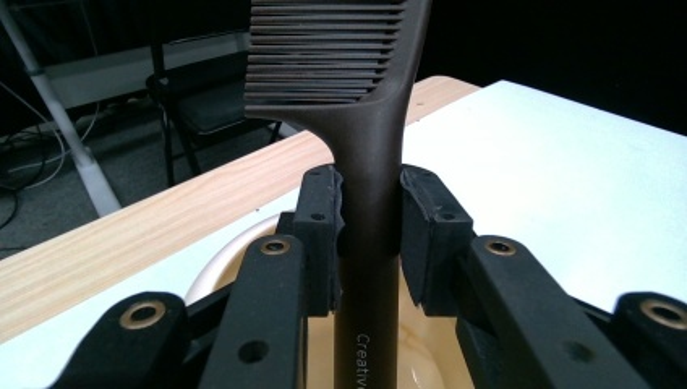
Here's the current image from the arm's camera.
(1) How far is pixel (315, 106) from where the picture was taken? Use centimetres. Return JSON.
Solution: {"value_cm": 10.1}
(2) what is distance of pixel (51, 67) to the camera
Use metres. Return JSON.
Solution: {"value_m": 1.181}
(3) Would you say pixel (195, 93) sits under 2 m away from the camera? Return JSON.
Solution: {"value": true}
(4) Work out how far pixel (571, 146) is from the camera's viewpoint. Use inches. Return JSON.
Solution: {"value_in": 14.1}
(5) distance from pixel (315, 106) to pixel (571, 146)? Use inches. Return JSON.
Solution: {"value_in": 13.9}
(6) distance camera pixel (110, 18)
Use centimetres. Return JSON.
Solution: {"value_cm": 143.2}
